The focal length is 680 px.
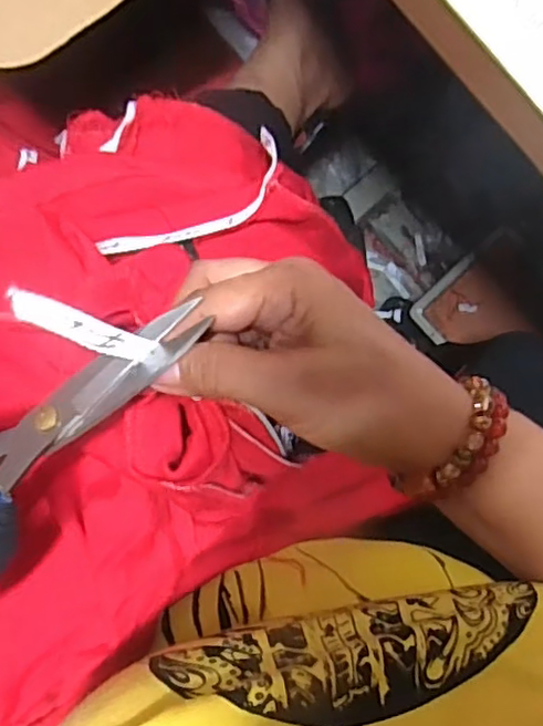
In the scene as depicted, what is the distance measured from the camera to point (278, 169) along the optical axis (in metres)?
0.438

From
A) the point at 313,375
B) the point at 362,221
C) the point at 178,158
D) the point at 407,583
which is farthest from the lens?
the point at 362,221

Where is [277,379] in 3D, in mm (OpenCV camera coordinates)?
(2, 6, 242)

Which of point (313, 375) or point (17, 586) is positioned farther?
point (17, 586)

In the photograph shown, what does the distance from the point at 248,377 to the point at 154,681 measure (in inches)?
4.43

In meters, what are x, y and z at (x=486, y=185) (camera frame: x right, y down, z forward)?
(0.304, -0.247, 0.971)

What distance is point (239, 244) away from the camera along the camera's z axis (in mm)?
420

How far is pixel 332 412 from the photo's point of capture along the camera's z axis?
0.245 metres

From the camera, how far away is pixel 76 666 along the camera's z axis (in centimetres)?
33.9

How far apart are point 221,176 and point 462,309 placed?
2.090ft

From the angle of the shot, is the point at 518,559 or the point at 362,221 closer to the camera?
the point at 518,559

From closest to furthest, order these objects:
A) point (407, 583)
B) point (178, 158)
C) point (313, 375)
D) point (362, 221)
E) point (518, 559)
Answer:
point (313, 375) → point (518, 559) → point (407, 583) → point (178, 158) → point (362, 221)

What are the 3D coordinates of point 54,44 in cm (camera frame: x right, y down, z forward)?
(-11.0, -16.2, 39.4)

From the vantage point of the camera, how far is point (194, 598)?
368mm

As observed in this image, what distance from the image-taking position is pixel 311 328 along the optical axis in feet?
0.835

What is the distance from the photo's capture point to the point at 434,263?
103.7 cm

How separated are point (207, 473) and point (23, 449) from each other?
0.068 meters

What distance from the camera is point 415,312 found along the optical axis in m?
1.028

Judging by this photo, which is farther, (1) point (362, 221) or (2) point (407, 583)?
(1) point (362, 221)

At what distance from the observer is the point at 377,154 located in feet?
3.547

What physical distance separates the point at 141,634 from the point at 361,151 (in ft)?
2.972

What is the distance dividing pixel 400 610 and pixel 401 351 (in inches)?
4.04

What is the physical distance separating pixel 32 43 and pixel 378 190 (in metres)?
0.709
